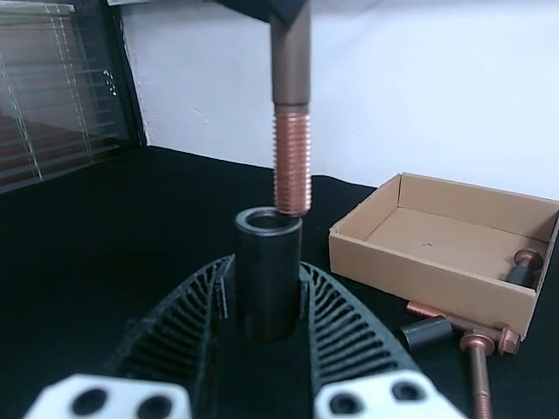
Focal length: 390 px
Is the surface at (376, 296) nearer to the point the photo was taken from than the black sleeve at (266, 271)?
no
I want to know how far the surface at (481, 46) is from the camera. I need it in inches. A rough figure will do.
The camera sees the surface at (481, 46) at a depth of 15 inches.
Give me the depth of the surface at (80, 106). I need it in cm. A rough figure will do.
The distance between the lens and the surface at (80, 106) is 66 centimeters.
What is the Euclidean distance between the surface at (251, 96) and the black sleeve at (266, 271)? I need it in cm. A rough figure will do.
The surface at (251, 96) and the black sleeve at (266, 271) are 50 centimeters apart.
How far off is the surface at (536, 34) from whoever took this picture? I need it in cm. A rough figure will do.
The distance between the lens and the surface at (536, 34) is 35 centimeters.
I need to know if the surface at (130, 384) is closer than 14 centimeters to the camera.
yes
